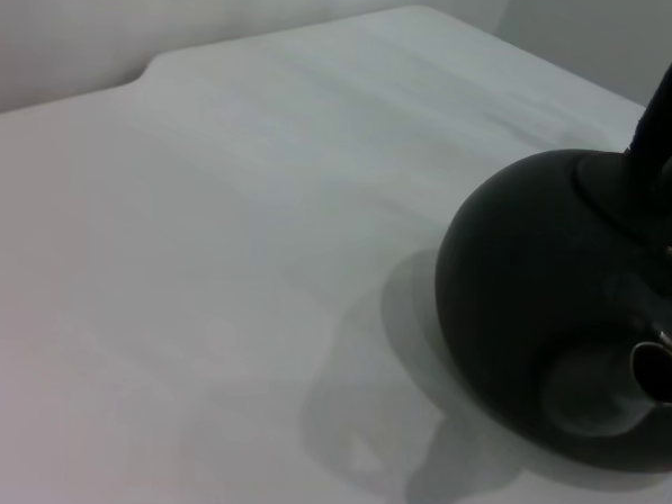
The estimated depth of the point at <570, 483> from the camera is 24.7 centimetres.
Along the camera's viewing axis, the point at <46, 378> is 22.1 centimetres out.
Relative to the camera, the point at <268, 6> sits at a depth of 50.6 centimetres.
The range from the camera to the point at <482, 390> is 25.2 centimetres.
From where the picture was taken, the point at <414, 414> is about 25.2 centimetres away.
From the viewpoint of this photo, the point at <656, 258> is 21.3 centimetres away.
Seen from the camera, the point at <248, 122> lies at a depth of 40.1 centimetres.
